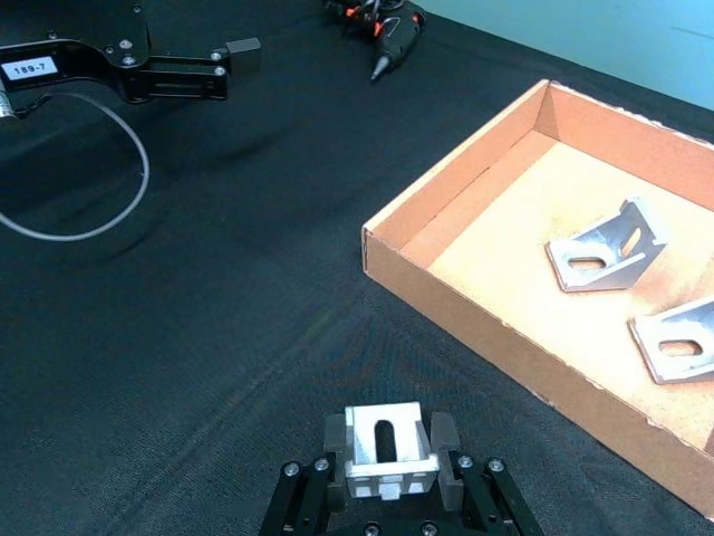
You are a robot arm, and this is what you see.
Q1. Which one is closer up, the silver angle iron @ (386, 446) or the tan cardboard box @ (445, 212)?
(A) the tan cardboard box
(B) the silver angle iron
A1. B

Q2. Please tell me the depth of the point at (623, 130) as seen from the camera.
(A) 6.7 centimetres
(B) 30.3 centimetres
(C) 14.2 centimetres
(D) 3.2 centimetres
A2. B

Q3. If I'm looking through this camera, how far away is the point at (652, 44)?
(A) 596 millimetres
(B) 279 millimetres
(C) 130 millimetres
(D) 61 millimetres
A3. A

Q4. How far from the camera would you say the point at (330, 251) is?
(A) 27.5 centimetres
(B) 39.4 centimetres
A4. A

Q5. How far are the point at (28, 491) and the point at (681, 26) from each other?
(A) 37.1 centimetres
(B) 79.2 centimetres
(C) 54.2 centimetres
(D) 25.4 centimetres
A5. B

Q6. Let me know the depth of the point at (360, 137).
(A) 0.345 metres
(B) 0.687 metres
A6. A

